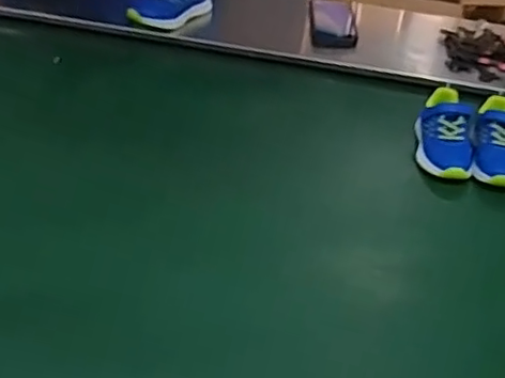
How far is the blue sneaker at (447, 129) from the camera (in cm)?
88.9
